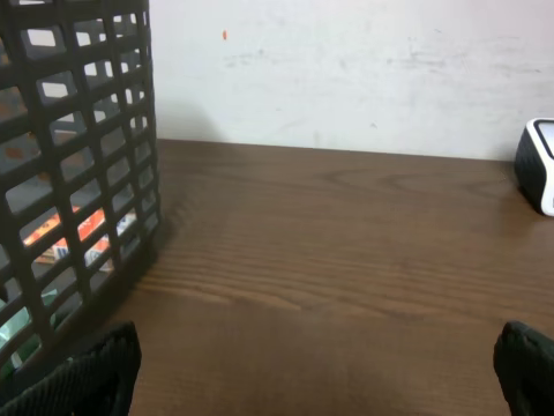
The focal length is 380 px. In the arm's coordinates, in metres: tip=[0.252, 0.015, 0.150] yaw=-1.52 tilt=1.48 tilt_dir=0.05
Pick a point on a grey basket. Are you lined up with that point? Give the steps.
Grey basket: at (29, 116)
Going straight down, the gripper lands: below the image
Error right in the image ~ -0.152 m
Error up in the image ~ 0.127 m
Image right, in the arm's axes = (cos(yaw), sin(yaw)) = (cos(-1.52), sin(-1.52)) = (0.051, -0.999)
Image up, in the arm's axes = (-sin(yaw), cos(yaw)) = (0.999, 0.051)
Move = error right * image right + error up * image up = -0.152 * (0.051, -0.999) + 0.127 * (0.999, 0.051) = (0.119, 0.158) m
Target = tip + move = (0.252, 0.015) + (0.119, 0.158) = (0.371, 0.173) m
Length of the move = sqrt(0.119**2 + 0.158**2) = 0.198 m
Lined up (within 0.02 m)? 0.198 >= 0.02, so no
